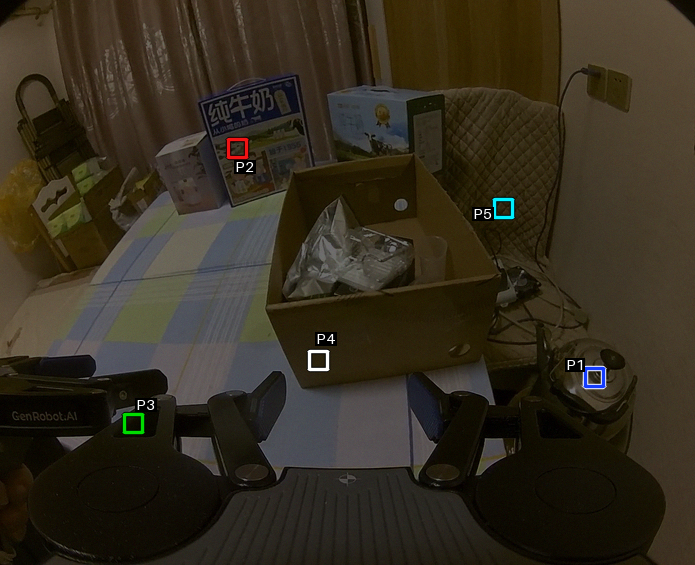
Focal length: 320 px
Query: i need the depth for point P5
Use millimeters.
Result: 866 mm
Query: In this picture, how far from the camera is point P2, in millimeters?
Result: 654 mm
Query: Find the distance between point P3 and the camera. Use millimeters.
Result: 68 mm
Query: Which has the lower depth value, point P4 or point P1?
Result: point P4
